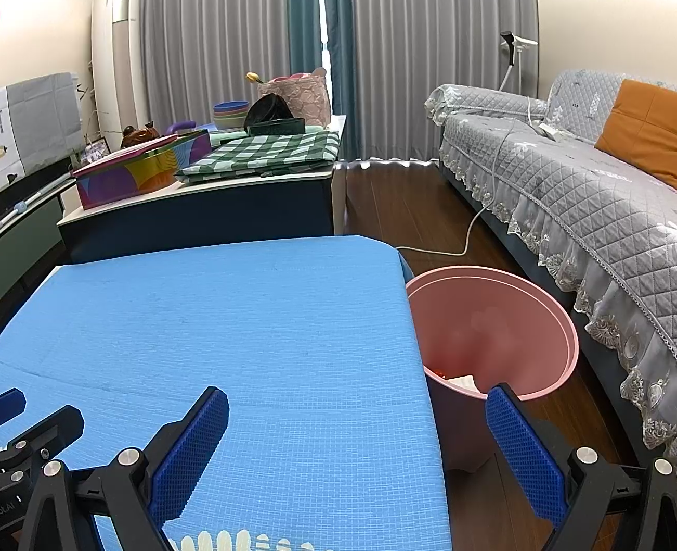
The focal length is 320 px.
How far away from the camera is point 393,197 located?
5.082ft

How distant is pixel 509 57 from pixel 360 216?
1618 millimetres

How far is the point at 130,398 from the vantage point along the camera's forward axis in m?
0.250

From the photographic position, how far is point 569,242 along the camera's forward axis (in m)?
0.578

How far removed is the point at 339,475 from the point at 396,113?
2274mm

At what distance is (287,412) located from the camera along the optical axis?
0.786 feet

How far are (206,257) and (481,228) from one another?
108.7cm

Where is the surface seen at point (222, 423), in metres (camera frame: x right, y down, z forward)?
(-0.042, 0.051, 0.099)

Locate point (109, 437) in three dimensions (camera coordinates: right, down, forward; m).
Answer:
(-0.215, 0.142, 0.210)

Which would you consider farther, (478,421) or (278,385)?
(478,421)

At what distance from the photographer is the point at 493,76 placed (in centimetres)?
178.5

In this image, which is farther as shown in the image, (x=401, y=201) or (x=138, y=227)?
(x=401, y=201)

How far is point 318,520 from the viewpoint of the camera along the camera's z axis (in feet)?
0.534

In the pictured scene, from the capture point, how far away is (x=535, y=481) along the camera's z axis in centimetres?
6.0

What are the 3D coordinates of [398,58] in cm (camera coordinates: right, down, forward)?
(37.8, -149.9, 179.6)

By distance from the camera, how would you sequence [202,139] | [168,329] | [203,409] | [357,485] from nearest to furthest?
[203,409], [357,485], [168,329], [202,139]

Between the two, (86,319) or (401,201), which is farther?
(401,201)

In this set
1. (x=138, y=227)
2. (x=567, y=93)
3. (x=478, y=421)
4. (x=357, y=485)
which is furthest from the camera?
(x=567, y=93)

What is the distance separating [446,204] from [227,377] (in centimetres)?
139.4

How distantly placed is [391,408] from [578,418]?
537 mm

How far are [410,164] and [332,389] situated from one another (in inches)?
85.16

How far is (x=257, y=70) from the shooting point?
1.850 meters

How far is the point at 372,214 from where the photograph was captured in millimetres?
1365
